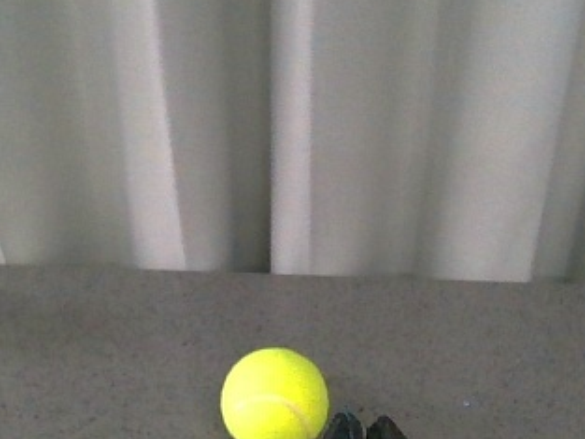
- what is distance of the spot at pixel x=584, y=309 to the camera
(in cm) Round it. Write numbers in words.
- Sixty-four centimetres.
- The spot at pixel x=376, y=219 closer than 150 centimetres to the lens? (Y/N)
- Y.
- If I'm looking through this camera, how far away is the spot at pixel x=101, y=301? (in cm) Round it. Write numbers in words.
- Sixty-four centimetres.
